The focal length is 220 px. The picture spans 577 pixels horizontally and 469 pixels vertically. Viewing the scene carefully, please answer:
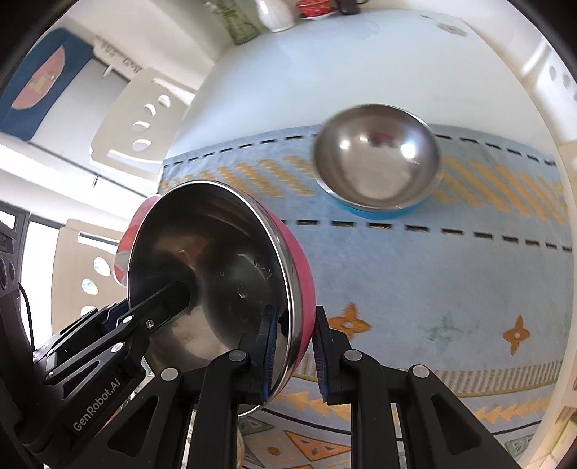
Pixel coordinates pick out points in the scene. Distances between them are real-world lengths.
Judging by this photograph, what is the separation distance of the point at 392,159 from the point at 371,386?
0.201 m

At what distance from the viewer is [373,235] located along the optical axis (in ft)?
0.682

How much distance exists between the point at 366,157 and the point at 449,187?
0.331 feet

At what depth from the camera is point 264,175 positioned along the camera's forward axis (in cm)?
27.0

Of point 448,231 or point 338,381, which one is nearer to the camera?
point 338,381

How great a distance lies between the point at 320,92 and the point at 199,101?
292 mm

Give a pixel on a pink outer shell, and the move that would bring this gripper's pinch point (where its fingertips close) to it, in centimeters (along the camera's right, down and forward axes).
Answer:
(300, 274), offset (0.4, -2.7, -2.3)

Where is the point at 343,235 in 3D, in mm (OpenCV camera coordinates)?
(54, -20, 218)

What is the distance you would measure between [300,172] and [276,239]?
175mm

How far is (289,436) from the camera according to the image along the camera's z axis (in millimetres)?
193

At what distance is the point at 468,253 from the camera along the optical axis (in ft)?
0.558

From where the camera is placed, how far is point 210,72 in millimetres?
409

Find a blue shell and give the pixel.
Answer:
[377,159]

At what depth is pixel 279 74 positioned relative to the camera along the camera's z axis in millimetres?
308

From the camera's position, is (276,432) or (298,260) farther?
(276,432)

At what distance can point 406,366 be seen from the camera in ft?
0.558

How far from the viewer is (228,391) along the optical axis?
0.061m

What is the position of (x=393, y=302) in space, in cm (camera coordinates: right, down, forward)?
(9.7, 4.4, 18.9)

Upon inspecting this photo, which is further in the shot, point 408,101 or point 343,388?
point 408,101
